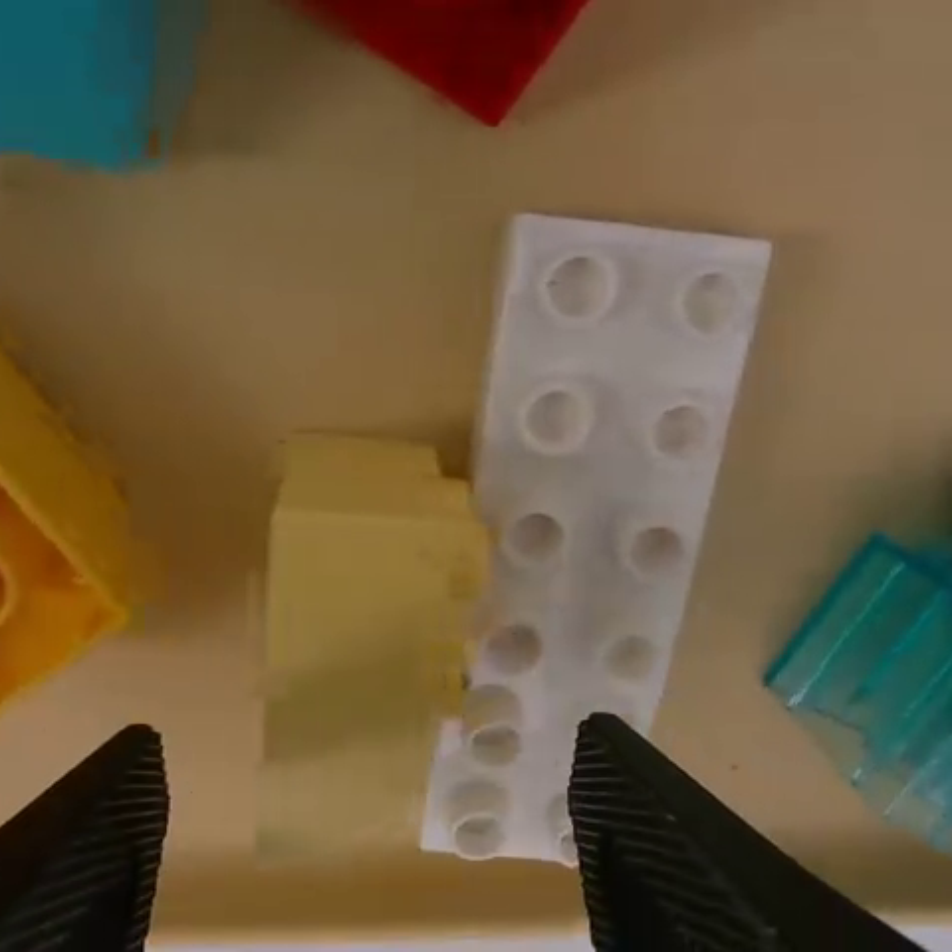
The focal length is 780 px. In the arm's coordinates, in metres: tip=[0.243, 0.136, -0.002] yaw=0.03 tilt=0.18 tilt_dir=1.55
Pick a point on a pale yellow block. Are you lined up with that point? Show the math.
Pale yellow block: pixel (361, 635)
Spot straight below the gripper: (372, 764)
Gap right in the image ≈ 0.000 m
Gap up in the image ≈ 0.018 m
Image right, in the arm's axes = (cos(yaw), sin(yaw)) = (cos(0.03), sin(0.03)) = (1.000, 0.030)
Image up, in the arm's axes = (-sin(yaw), cos(yaw)) = (-0.030, 1.000)
Move = gap right × image right + gap up × image up = 0.000 × (1.000, 0.030) + 0.018 × (-0.030, 1.000) = (-0.001, 0.018) m
New position = tip + move = (0.243, 0.136) + (-0.001, 0.018) = (0.242, 0.154) m
Distance to move = √((-0.001)² + 0.018²) = 0.018 m
Lined up (within 0.02 m)? 0.018 < 0.02, so yes
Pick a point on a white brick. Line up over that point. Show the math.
White brick: pixel (611, 437)
Spot straight below the gripper: (372, 764)
Gap right in the image ≈ 0.033 m
Gap up in the image ≈ 0.037 m
Image right, in the arm's axes = (cos(yaw), sin(yaw)) = (cos(0.03), sin(0.03)) = (1.000, 0.030)
Image up, in the arm's axes = (-sin(yaw), cos(yaw)) = (-0.030, 1.000)
Move = gap right × image right + gap up × image up = 0.033 × (1.000, 0.030) + 0.037 × (-0.030, 1.000) = (0.032, 0.038) m
New position = tip + move = (0.243, 0.136) + (0.032, 0.038) = (0.275, 0.174) m
Distance to move = √(0.032² + 0.038²) = 0.050 m
Lined up already (within 0.02 m)? 0.050 ≥ 0.02, so no
